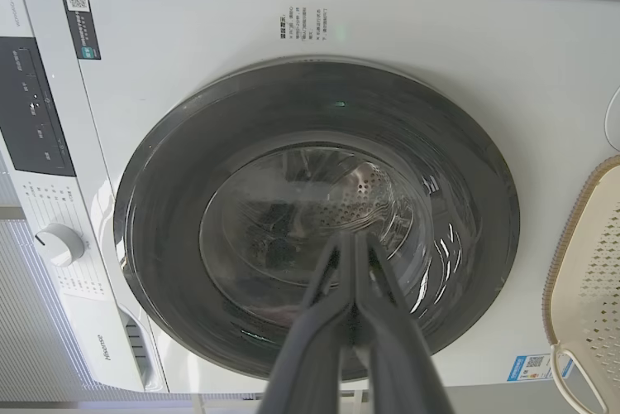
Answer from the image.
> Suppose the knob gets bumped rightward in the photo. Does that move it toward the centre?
yes
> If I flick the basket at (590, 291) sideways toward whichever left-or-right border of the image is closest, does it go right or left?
right
